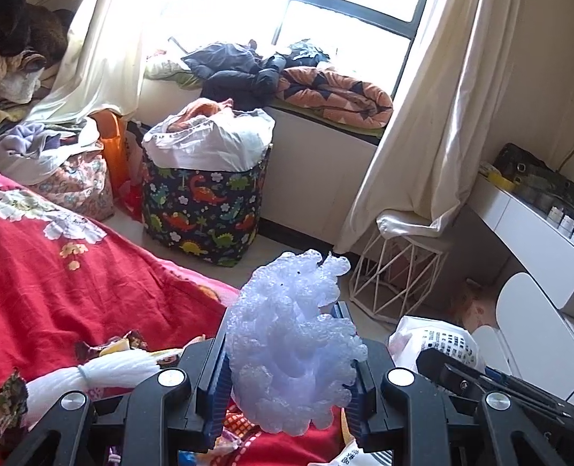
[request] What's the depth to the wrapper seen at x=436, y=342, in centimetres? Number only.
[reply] 20.0
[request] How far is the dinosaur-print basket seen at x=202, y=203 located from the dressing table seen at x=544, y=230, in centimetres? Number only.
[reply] 114.3
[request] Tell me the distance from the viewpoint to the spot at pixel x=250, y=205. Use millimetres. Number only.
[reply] 1324
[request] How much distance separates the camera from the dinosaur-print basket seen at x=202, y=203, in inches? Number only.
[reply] 47.4
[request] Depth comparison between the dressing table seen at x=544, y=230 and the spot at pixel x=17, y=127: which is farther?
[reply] spot at pixel x=17, y=127
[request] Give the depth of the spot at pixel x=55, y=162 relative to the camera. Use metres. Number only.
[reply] 1.017
